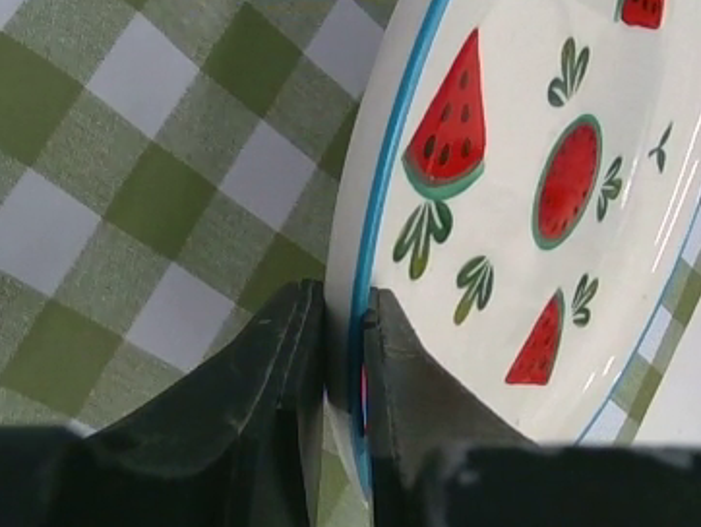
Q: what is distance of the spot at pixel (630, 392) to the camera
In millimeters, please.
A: Estimated at 337 mm.
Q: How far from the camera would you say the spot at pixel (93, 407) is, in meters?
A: It's 0.214 m away.
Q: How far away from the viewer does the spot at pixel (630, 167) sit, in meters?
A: 0.244 m from the camera.
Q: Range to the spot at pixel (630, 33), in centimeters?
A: It's roughly 20.9 cm from the lens.
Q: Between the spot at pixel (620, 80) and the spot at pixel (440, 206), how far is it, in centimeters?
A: Looks like 9.0 cm.
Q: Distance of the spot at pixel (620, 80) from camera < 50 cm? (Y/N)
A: Y
